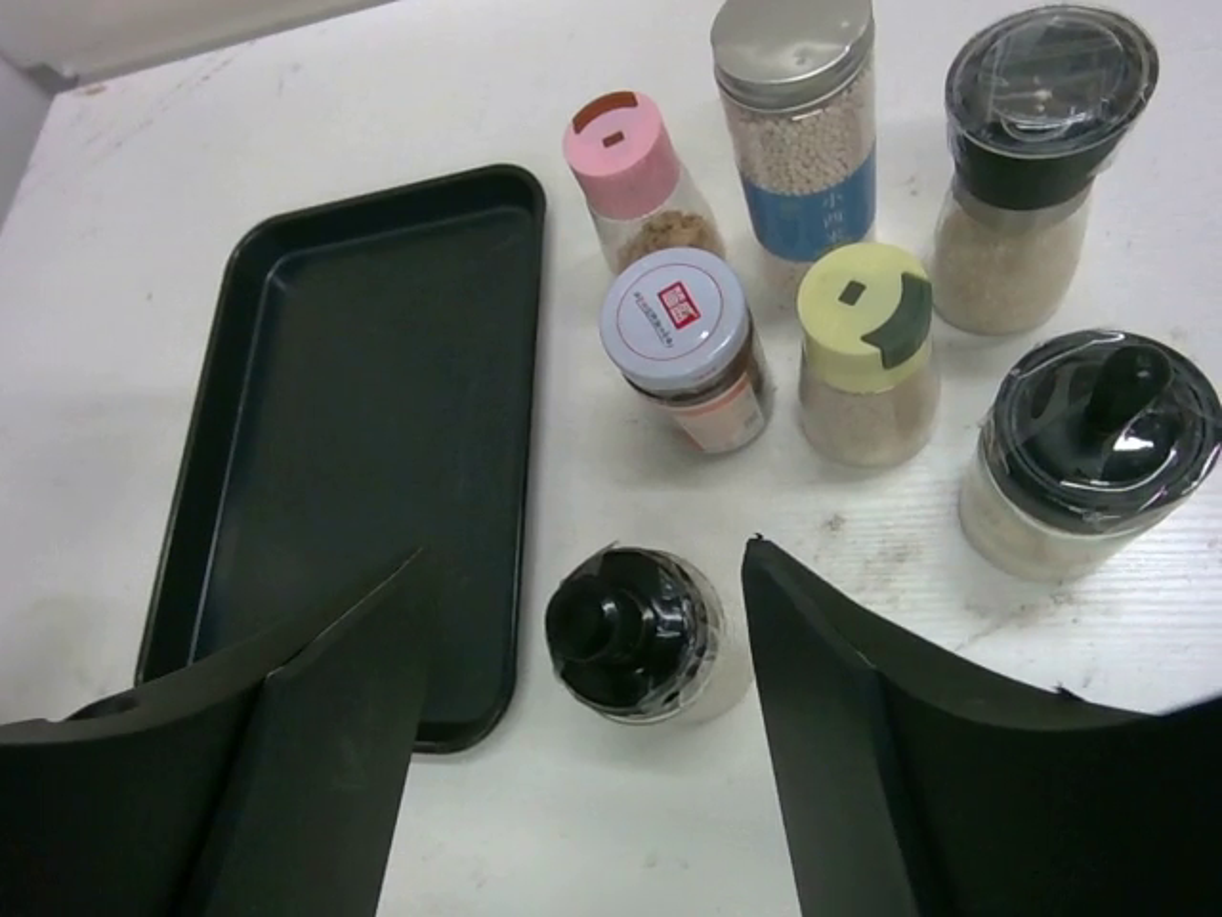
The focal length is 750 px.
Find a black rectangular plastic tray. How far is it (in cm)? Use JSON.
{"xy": [358, 438], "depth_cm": 46.0}
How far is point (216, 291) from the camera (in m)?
0.546
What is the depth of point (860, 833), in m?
0.081
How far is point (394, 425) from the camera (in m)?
0.455
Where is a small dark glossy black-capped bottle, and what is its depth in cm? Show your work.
Position in the image: (642, 640)
Edges: (649, 551), (649, 723)
Span in pixels = 723 - 551 = 172 px
Real span ~ 5.8 cm
Depth = focal length * real span / span in pixels = 750 * 5.8 / 172 = 25.3 cm
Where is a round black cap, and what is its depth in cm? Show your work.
Position in the image: (1104, 419)
Edges: (1056, 338), (1144, 514)
Span in pixels = sqrt((1144 - 1056)**2 + (514 - 338)**2) = 197 px
Real span ~ 6.1 cm
Depth = focal length * real span / span in pixels = 750 * 6.1 / 197 = 23.2 cm
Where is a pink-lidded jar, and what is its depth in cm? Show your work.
Position in the image: (646, 205)
Edges: (589, 206), (683, 168)
Span in pixels = sqrt((683 - 589)**2 + (206 - 168)**2) = 101 px
Real span ~ 4.7 cm
Depth = focal length * real span / span in pixels = 750 * 4.7 / 101 = 34.9 cm
